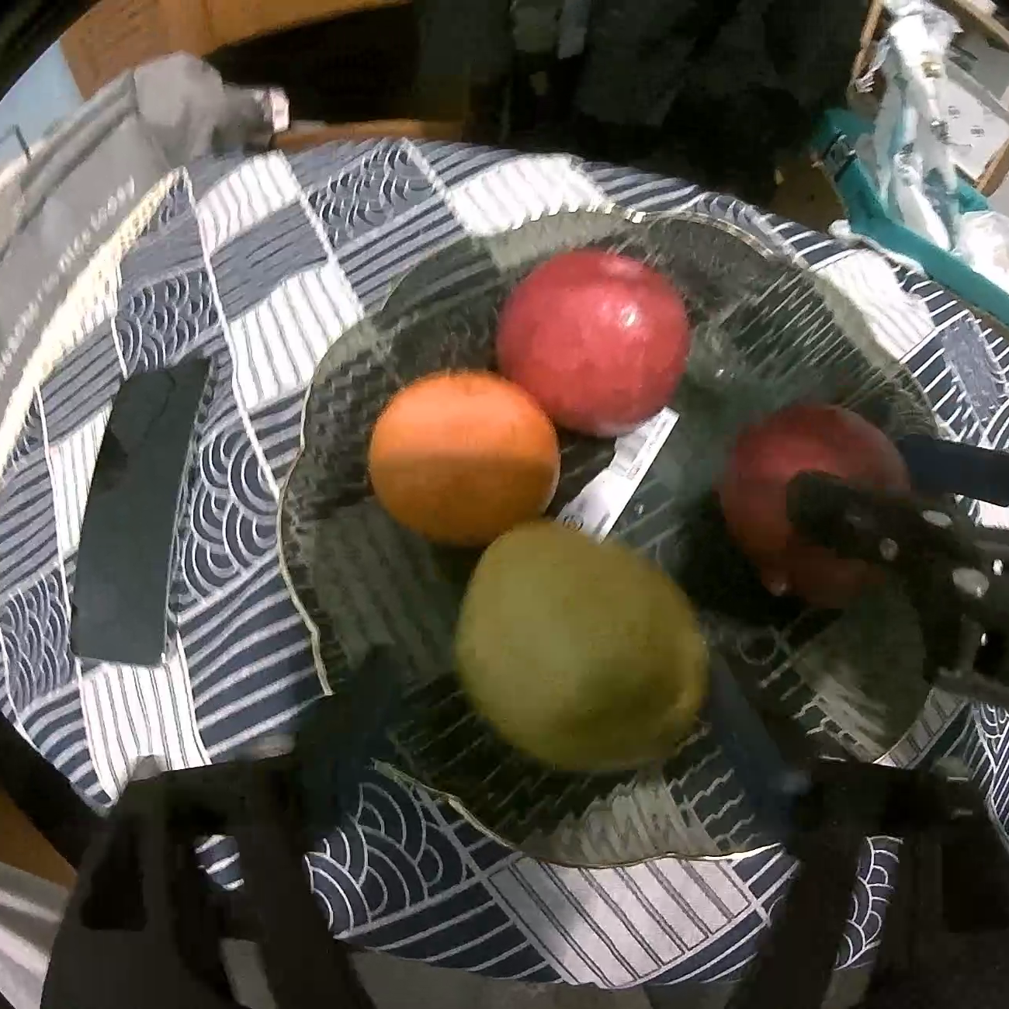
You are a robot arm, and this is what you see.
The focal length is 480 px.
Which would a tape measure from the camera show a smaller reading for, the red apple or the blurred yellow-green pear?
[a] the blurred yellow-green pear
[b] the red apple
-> a
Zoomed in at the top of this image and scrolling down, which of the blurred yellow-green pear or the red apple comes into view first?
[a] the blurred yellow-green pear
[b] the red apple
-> b
